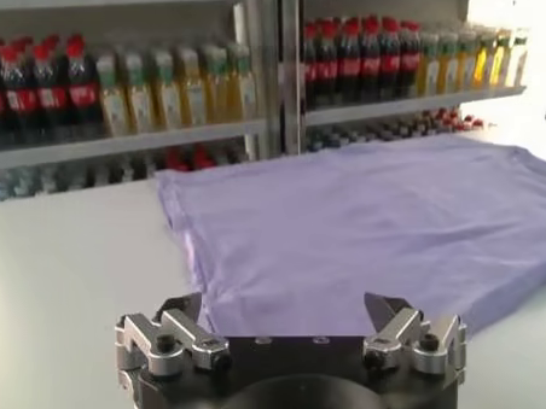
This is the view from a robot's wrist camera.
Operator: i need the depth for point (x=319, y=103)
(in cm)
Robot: 121.9 centimetres
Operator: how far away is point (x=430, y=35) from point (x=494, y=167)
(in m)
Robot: 0.853 metres
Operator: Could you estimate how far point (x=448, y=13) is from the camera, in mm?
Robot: 1641 millimetres
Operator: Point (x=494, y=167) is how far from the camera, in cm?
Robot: 59.4 centimetres
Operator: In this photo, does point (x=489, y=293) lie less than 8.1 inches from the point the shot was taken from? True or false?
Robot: false
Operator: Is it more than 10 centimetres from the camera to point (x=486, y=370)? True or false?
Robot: true
